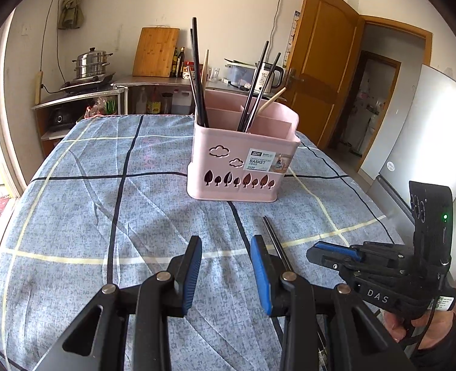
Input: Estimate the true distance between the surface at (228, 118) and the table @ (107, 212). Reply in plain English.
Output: Taking depth into account, the surface at (228, 118) and the table @ (107, 212) are 0.208 meters apart.
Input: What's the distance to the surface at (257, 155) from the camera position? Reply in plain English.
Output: From the viewpoint of this photo, the surface at (257, 155) is 0.242 meters away.
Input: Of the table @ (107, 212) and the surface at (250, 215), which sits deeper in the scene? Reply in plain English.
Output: Between the table @ (107, 212) and the surface at (250, 215), the one lying at greater depth is the surface at (250, 215).
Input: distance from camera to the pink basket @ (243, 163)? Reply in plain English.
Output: The pink basket @ (243, 163) has a depth from the camera of 0.248 meters.
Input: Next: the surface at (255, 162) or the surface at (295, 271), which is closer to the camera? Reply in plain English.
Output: In the comparison between the surface at (255, 162) and the surface at (295, 271), the closer to the camera is the surface at (295, 271).
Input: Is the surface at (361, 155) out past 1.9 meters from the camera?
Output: Yes
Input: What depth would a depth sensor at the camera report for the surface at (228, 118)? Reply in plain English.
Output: The estimated depth of the surface at (228, 118) from the camera is 0.249 meters.
